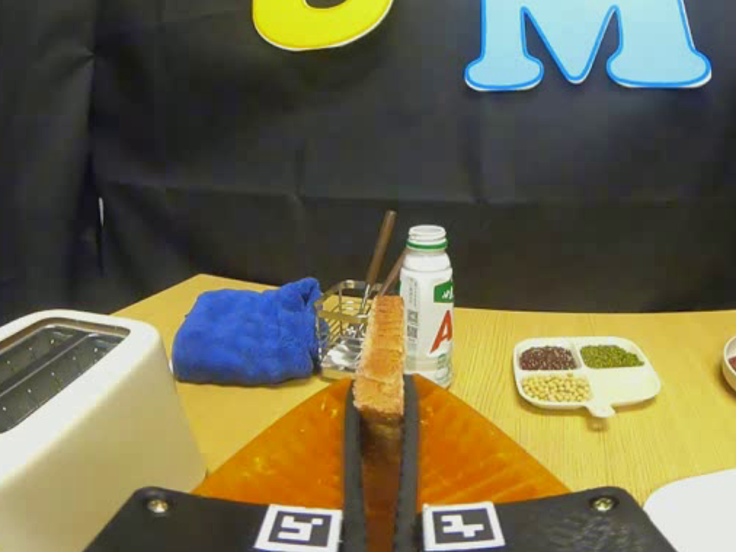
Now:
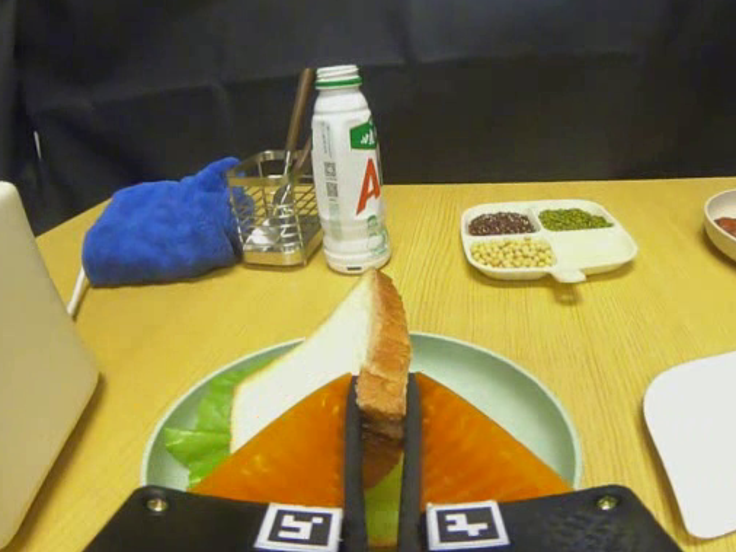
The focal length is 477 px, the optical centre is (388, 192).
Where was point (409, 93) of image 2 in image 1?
[476, 230]
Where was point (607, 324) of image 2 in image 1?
[626, 447]
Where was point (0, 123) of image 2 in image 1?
[69, 187]
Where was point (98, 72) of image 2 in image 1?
[174, 157]
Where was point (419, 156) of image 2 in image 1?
[479, 285]
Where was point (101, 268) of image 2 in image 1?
[189, 368]
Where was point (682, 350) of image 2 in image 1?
[682, 478]
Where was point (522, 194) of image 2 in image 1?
[568, 329]
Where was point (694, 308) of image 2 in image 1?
[699, 441]
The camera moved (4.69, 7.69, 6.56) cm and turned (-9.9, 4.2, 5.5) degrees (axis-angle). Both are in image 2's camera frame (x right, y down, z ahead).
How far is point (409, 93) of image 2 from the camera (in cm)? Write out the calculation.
Match in image 1: (476, 230)
Lens distortion: too large to triangulate
Depth by eye ≈ 62.7 cm
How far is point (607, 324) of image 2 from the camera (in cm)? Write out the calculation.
Match in image 1: (626, 447)
Lens distortion: too large to triangulate
Depth by eye ≈ 31.6 cm
